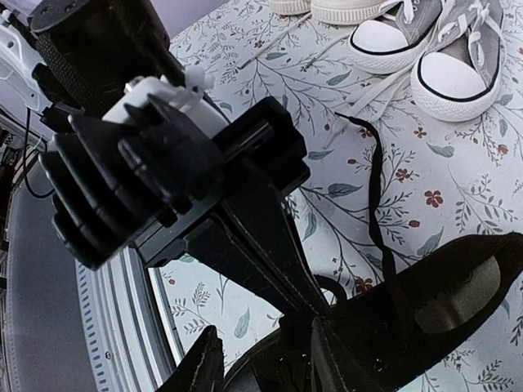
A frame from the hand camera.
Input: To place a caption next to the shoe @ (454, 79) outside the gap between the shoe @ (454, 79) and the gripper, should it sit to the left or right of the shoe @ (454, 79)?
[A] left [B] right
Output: [B] right
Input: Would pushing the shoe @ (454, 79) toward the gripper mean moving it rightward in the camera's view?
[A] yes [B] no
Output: [B] no
